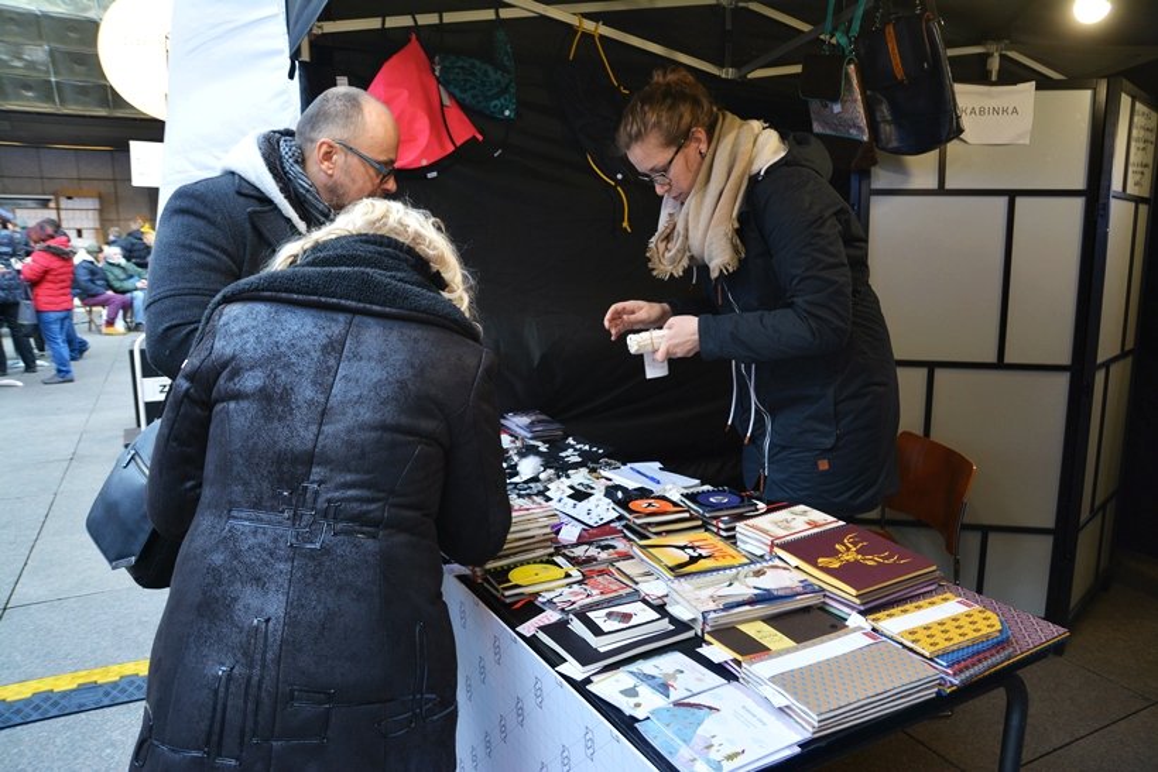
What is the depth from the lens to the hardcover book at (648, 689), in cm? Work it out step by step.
Edges: (586, 689), (725, 681)
Physical span parallel to the image plane ≈ 20.8 cm
Span in the image = √((725 - 586)² + (689 - 681)²) = 139 px
Focal length ≈ 790 px
Depth = focal length · physical span / span in the image = 790 · 20.8 / 139 = 118.2 cm
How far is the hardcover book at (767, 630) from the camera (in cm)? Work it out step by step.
Edges: (718, 647), (841, 618)
Physical span parallel to the image plane ≈ 20.6 cm
Span in the image = √((841 - 718)² + (647 - 618)²) = 126 px
Depth = focal length · physical span / span in the image = 790 · 20.6 / 126 = 129.2 cm
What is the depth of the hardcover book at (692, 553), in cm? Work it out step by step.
Edges: (634, 544), (750, 561)
Physical span parallel to the image plane ≈ 23.3 cm
Span in the image = √((750 - 634)² + (561 - 544)²) = 117 px
Depth = focal length · physical span / span in the image = 790 · 23.3 / 117 = 157.3 cm
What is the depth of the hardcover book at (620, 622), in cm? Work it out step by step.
Edges: (577, 634), (665, 616)
Physical span parallel to the image plane ≈ 15.2 cm
Span in the image = √((665 - 577)² + (634 - 616)²) = 90 px
Depth = focal length · physical span / span in the image = 790 · 15.2 / 90 = 133.4 cm
